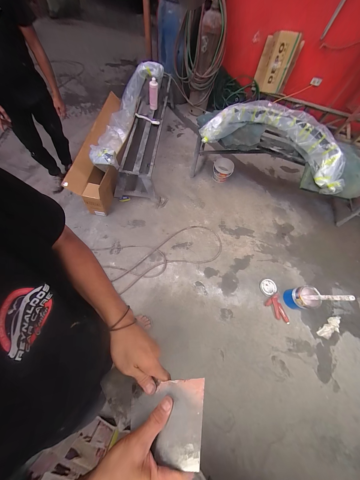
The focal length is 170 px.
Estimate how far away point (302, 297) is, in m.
1.213
